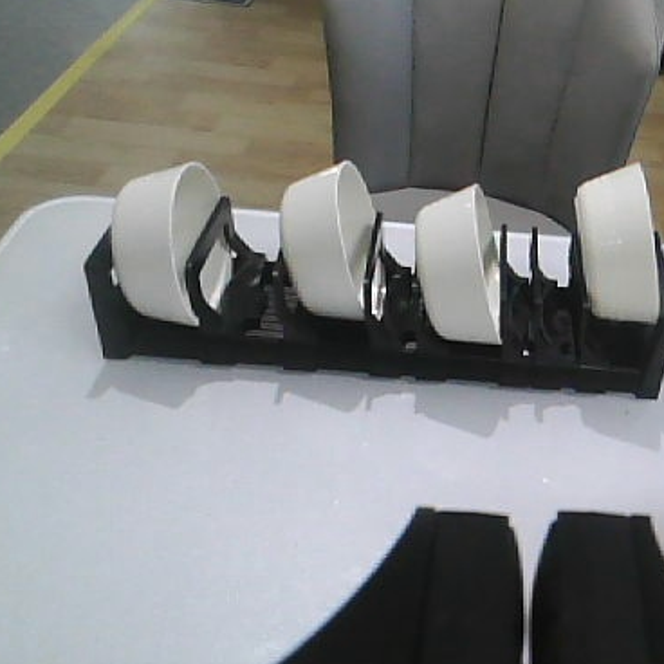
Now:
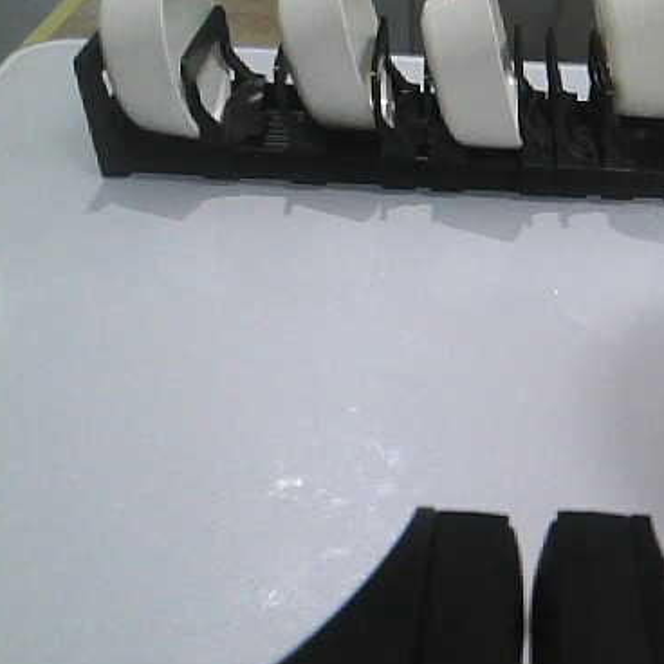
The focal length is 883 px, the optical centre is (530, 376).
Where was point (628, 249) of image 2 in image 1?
[597, 448]
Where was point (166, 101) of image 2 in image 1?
[168, 293]
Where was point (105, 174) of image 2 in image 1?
[106, 355]
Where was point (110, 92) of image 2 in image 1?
[116, 283]
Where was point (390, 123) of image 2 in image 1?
[379, 313]
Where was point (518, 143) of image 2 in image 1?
[498, 341]
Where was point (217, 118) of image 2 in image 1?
[216, 306]
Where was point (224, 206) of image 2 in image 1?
[218, 392]
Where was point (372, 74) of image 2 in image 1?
[365, 270]
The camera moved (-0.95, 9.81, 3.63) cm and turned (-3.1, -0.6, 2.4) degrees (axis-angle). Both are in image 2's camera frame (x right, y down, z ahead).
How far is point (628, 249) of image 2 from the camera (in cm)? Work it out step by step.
Same point in image 1: (597, 448)
Lens distortion: small
Corrected for the turn = (597, 448) rotated by (3.1, 0.6, -2.4) degrees = (608, 397)
Shift in y = 397 - 249 = 148 px
Pixels from centre = 397 - 376 = 21 px
Depth = (focal length * move down - pixels from centre * move ahead) / shift = (883 * 9.81 - 21 * 3.63) / 148 = (8662.23 - 76.23) / 148 = 8586 / 148 = 58.0 cm
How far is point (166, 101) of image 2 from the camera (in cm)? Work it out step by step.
Same point in image 1: (168, 293)
Lens distortion: small
Corrected for the turn = (168, 293) rotated by (3.1, 0.6, -2.4) degrees = (172, 260)
Shift in y = 260 - 101 = 159 px
Pixels from centre = 260 - 376 = -116 px
Depth = (focal length * move down - pixels from centre * move ahead) / shift = (883 * 9.81 - (-116) * 3.63) / 159 = (8662.23 - (-421.08)) / 159 = 9083.31 / 159 = 57.1 cm
